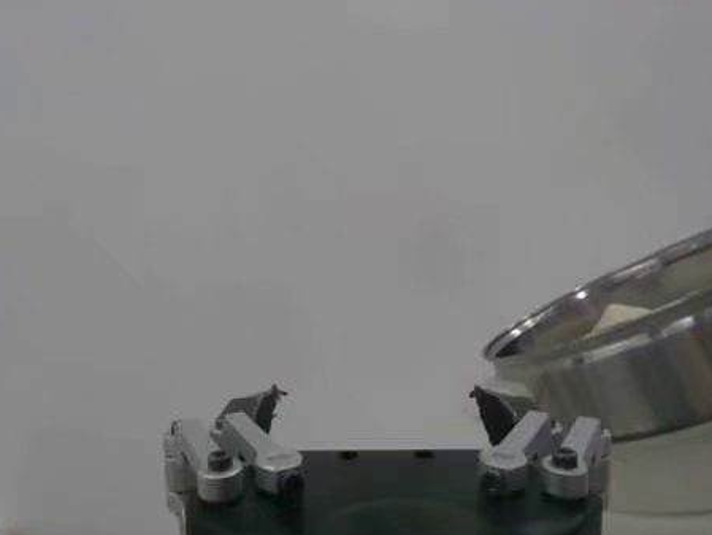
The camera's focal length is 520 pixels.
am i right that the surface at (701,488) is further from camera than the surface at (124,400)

no

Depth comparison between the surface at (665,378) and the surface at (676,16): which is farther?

surface at (676,16)

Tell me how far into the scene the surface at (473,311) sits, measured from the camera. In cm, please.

73.9

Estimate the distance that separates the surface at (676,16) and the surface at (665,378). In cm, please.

79.5

